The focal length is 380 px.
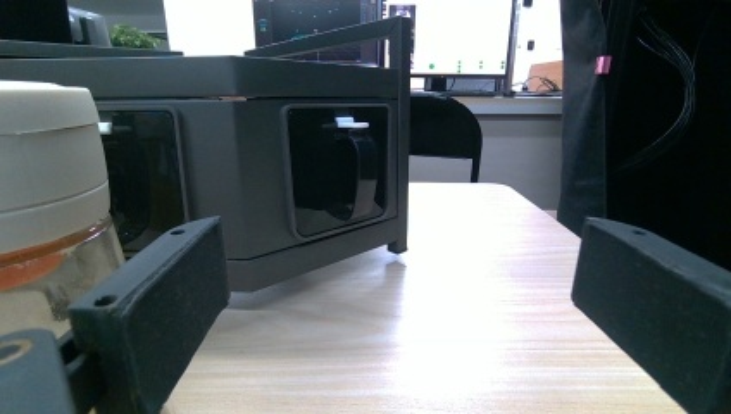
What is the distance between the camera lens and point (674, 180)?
1152 millimetres

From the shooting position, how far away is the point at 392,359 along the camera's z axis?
178 millimetres

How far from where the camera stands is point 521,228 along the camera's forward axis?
36.3 cm

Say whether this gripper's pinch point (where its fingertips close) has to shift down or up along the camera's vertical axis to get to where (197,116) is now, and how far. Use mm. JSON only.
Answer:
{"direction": "up", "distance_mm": 51}

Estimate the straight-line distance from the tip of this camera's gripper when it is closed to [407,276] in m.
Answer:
0.159

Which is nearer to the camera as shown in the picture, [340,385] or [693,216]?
[340,385]

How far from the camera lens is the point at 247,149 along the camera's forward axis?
186mm

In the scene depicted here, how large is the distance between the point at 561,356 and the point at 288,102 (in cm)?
18.6

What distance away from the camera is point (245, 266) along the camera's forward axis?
197 millimetres

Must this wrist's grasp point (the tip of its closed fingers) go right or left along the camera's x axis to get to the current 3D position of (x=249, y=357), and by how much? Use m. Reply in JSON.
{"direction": "left", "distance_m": 0.064}

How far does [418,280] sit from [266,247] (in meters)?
0.110

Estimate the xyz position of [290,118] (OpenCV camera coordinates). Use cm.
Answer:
(-3.9, -4.8, 20.1)

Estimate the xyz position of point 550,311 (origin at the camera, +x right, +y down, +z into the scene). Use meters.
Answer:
(0.109, 0.061, 0.220)

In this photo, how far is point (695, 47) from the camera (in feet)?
3.550

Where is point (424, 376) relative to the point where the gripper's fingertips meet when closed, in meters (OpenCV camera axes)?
(0.018, 0.069, 0.054)

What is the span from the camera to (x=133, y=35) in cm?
374.5

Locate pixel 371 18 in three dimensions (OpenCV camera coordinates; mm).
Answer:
(36, -917, 1816)

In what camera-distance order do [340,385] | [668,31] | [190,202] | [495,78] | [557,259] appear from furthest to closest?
[495,78] > [668,31] > [557,259] > [190,202] > [340,385]

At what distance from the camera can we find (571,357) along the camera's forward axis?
179mm

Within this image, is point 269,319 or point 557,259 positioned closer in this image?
point 269,319

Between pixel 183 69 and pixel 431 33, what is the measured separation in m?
1.788

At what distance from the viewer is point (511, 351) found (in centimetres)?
18.4

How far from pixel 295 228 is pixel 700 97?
1.369m

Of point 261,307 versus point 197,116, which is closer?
point 197,116

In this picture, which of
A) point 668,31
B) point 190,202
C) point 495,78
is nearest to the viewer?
point 190,202

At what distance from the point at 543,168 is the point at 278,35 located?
1404 millimetres

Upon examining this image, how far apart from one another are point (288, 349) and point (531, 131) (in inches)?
64.59
